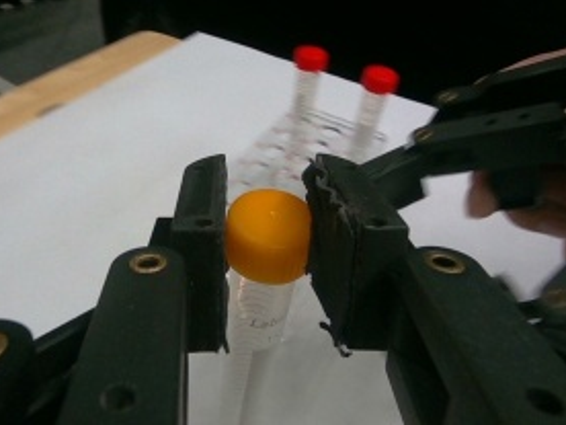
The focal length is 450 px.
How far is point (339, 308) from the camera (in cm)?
8.2
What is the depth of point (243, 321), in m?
0.10
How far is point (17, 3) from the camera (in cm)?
221.9
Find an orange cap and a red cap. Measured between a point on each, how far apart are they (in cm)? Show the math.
Orange cap: pixel (267, 226), depth ~ 8.6 cm
Red cap: pixel (380, 79), depth ~ 29.3 cm
Difference in the image plane ~ 12.0 cm
Depth difference = 29.3 - 8.6 = 20.7 cm
Straight-line distance = sqrt(difference in the image plane**2 + depth difference**2) = sqrt(12.0**2 + 20.7**2) = 23.9 cm
